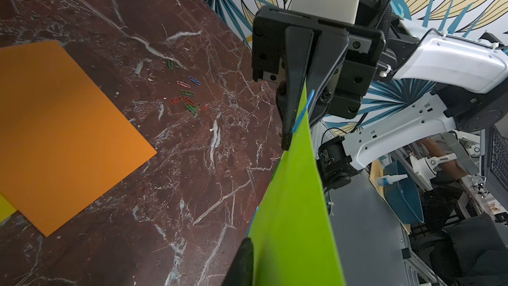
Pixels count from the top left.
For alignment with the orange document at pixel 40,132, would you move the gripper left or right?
Left
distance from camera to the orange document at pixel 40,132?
27.8 centimeters
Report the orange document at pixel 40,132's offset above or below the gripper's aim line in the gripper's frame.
Down by 5.6 centimeters
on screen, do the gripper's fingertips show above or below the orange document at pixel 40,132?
Below
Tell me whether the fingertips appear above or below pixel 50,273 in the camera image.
Above
